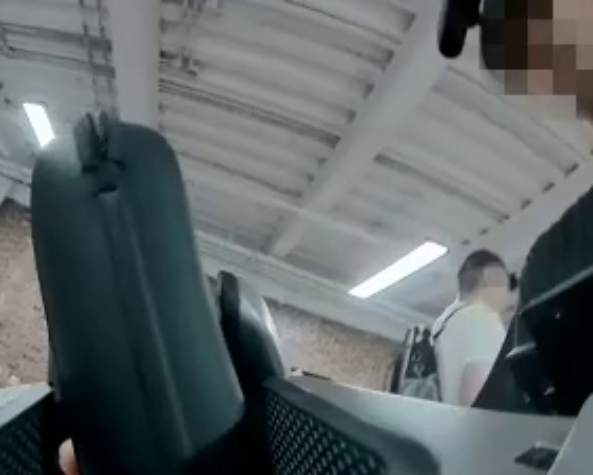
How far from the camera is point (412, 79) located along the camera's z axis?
175.4cm

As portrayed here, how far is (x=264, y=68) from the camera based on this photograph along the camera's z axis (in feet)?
6.851

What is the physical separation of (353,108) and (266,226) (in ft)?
6.339

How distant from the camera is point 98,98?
233.6 cm

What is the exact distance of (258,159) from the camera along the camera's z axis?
291.1 centimetres

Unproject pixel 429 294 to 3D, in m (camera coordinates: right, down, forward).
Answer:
(1.721, 0.717, 4.333)

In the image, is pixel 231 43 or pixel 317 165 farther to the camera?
pixel 317 165

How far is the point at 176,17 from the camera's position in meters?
1.743

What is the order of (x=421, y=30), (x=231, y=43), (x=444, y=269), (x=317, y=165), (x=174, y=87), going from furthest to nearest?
1. (x=444, y=269)
2. (x=317, y=165)
3. (x=174, y=87)
4. (x=231, y=43)
5. (x=421, y=30)

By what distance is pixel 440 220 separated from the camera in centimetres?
324.6

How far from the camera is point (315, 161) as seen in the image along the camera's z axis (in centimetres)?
283.4

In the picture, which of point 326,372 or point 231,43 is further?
point 326,372

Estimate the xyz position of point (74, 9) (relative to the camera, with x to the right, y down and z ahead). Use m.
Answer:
(-1.439, -1.705, 1.582)

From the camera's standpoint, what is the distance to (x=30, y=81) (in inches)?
83.88

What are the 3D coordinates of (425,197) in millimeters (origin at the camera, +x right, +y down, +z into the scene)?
(1160, -340, 3014)

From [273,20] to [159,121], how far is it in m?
1.401

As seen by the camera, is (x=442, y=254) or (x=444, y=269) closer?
(x=442, y=254)

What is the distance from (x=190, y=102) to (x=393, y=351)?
4.102 metres

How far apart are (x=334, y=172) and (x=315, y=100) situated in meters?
0.554

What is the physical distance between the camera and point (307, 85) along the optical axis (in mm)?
2190

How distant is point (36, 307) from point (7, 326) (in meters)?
0.428

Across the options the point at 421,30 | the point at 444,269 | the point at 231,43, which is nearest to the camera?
the point at 421,30

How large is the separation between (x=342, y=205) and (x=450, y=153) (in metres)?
1.120
